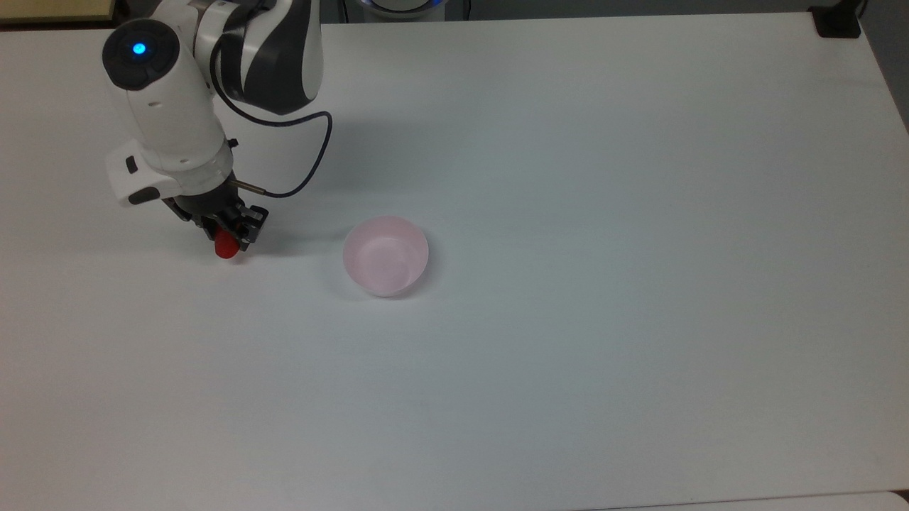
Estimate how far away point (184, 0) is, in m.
0.633
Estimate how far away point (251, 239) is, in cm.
82.7
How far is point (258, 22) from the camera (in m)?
0.627
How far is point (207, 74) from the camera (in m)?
0.639
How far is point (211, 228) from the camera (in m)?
0.860
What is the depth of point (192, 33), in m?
0.614
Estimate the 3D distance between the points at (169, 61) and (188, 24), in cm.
6.8
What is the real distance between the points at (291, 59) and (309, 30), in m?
0.040
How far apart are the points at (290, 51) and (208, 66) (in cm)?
8.6
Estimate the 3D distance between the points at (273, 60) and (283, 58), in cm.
1.1
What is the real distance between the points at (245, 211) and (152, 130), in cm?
20.0
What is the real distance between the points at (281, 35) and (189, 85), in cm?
10.4
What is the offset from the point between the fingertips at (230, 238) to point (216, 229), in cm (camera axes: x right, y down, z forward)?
-1.8, -1.3, -0.5
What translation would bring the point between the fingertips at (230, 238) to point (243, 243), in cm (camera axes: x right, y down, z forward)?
2.4, 0.7, -2.0
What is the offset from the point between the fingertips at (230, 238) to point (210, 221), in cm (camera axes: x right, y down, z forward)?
-1.6, -2.3, -2.9
